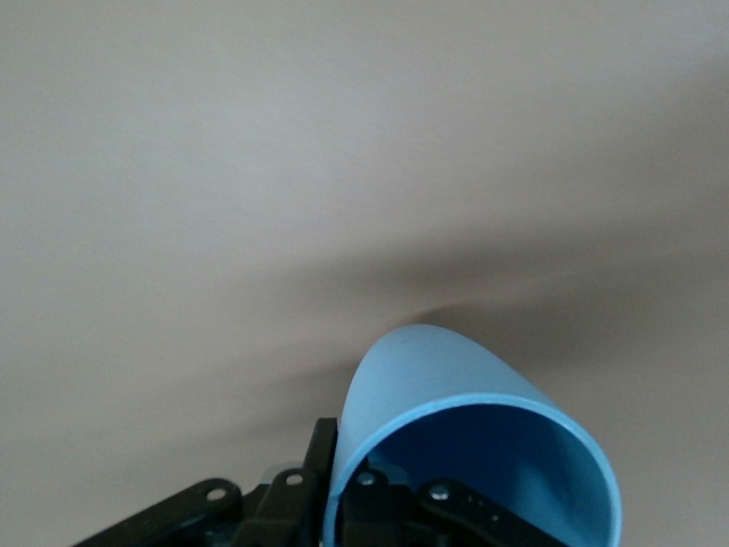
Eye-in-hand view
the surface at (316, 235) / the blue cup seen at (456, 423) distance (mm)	131
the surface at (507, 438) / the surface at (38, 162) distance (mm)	289
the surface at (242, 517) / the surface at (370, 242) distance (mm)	180
